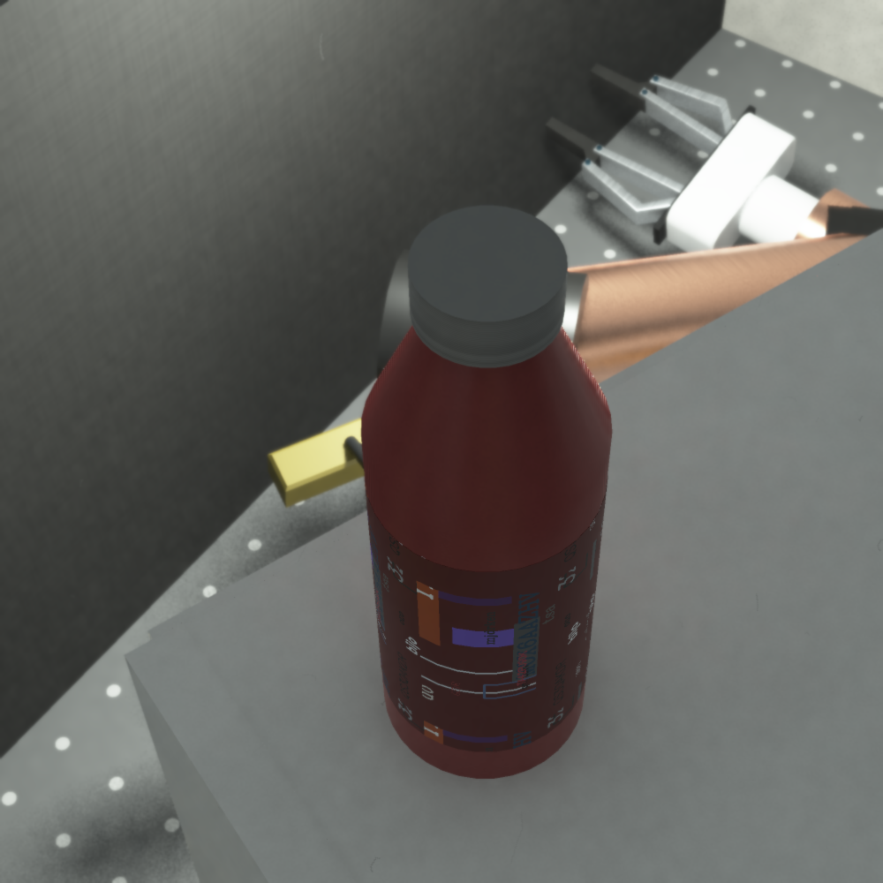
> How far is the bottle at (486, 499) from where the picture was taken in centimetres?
33.0
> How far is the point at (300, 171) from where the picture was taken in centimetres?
107.5
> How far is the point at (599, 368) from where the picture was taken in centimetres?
99.5
